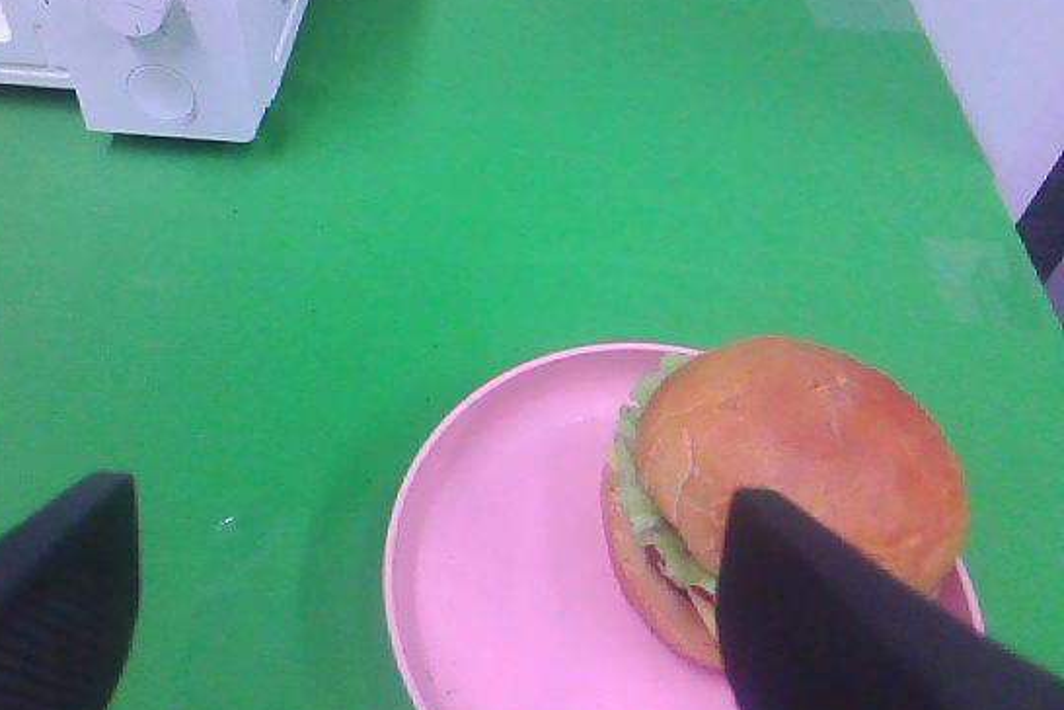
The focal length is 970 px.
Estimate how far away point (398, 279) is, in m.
0.479
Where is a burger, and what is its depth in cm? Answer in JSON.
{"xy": [794, 418], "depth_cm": 29.9}
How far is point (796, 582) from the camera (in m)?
0.107
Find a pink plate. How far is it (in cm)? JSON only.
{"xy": [546, 691], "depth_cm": 35.1}
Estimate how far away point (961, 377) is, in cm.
44.9
